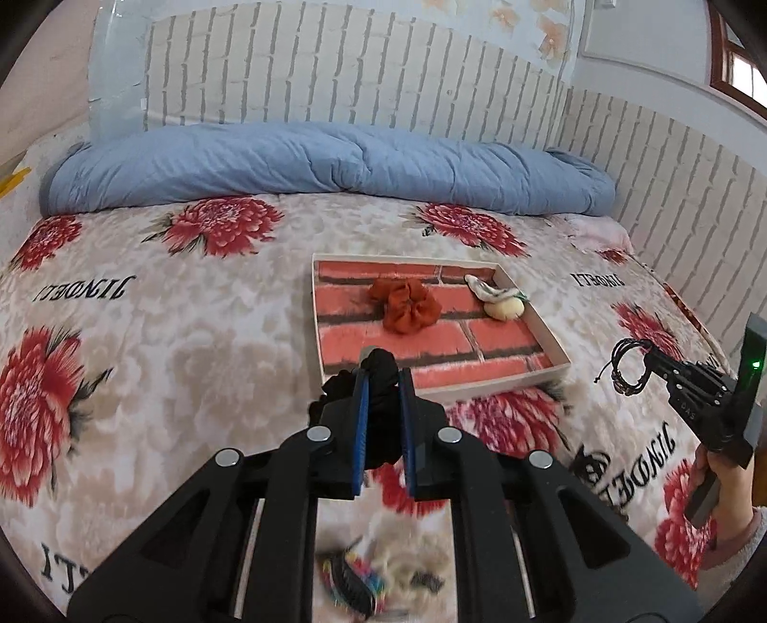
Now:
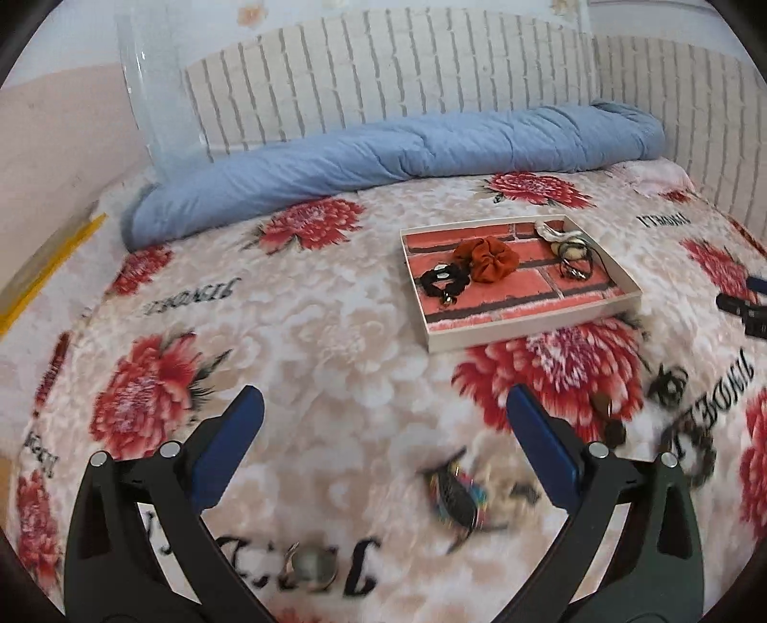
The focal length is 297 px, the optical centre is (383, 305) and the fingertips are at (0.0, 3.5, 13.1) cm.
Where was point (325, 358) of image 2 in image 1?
[208, 402]
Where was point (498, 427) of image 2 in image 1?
[398, 508]
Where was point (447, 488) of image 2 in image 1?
[342, 573]
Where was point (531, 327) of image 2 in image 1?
[444, 396]
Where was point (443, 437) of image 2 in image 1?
[337, 515]
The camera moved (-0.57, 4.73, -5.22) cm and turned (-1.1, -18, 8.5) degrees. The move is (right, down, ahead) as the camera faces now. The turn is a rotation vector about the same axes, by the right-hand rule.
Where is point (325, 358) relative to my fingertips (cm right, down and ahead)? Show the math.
In image 1: (208, 402)
Lens distortion: too large to triangulate
Depth ≈ 33.9 cm
Right of the camera ≈ -6.8 cm
Down from the camera ≈ 6.2 cm
Offset = (right, down, depth) − fingertips = (-6.8, 6.2, 33.9) − (0.0, 3.5, 13.1) = (-6.8, 2.7, 20.8) cm
Would the fingertips close on that exact spot? no
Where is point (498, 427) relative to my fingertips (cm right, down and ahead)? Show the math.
In image 1: (398, 508)
Lens distortion: too large to triangulate
Depth ≈ 25.1 cm
Right of the camera ≈ 11.0 cm
Down from the camera ≈ 11.6 cm
Offset = (right, down, depth) − fingertips = (11.0, 11.6, 25.1) − (0.0, 3.5, 13.1) = (11.0, 8.1, 12.0) cm
Would the fingertips close on that exact spot? no
